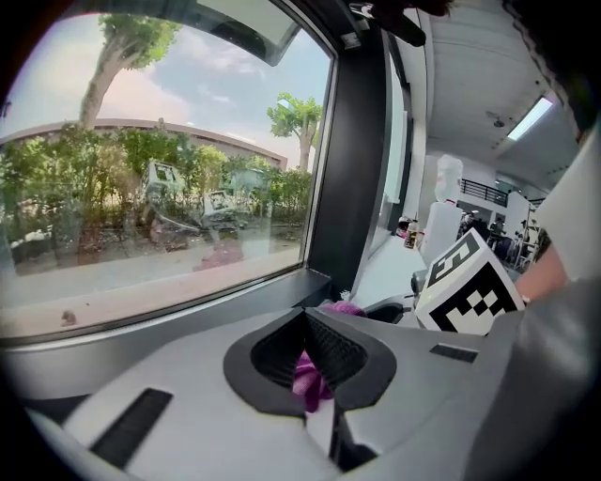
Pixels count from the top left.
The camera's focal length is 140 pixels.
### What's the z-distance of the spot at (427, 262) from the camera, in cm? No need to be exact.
114

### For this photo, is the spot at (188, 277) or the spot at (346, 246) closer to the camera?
spot at (188, 277)

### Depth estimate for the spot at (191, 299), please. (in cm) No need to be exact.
16

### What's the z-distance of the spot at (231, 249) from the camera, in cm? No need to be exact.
20

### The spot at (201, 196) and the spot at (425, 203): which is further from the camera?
spot at (425, 203)

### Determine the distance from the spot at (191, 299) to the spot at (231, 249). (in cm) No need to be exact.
9

